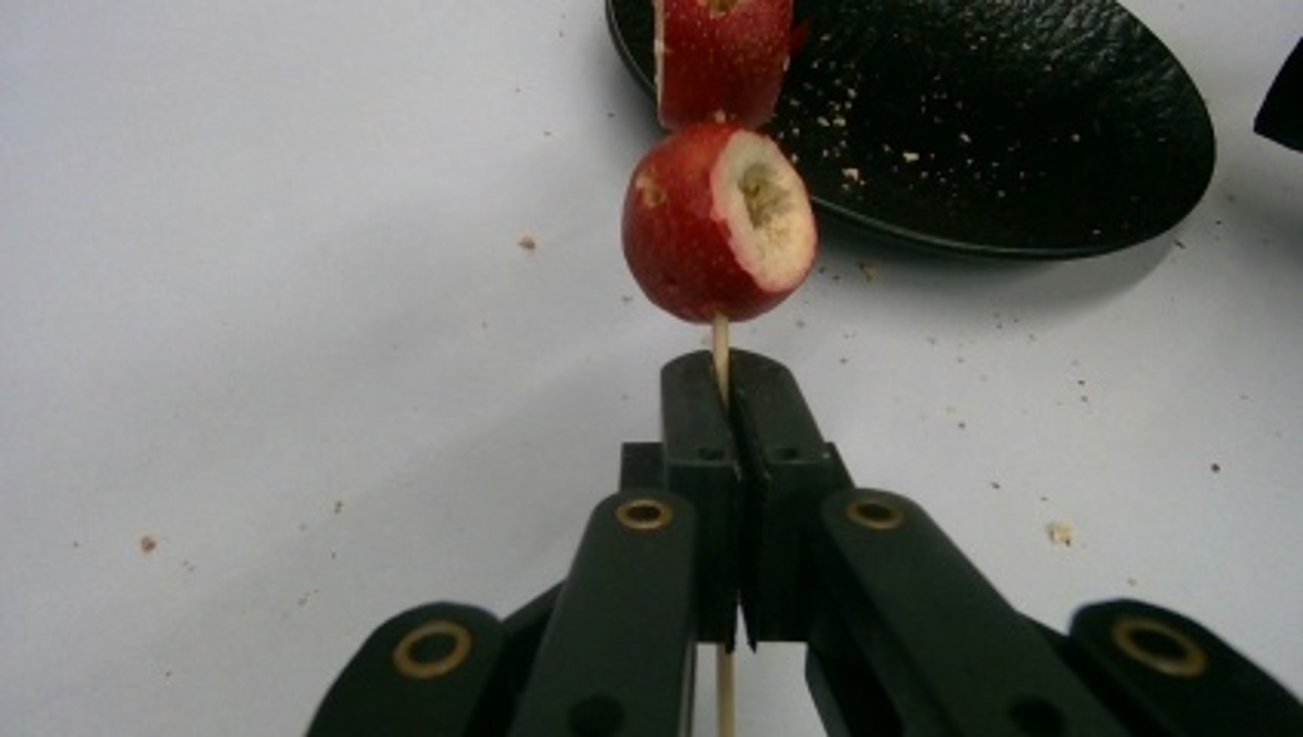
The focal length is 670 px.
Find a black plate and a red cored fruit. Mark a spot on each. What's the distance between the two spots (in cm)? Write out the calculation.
Black plate: pixel (994, 127), depth ≈ 22.7 cm
Red cored fruit: pixel (720, 237), depth ≈ 8.0 cm
Offset across the image ≈ 12.8 cm
Depth offset = 22.7 - 8.0 = 14.7 cm
Straight-line distance = √(offset across the image² + depth offset²) = √(12.8² + 14.7²) = 19.5 cm
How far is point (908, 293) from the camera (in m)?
0.191
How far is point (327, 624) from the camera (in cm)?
12.5
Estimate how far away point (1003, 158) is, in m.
0.216
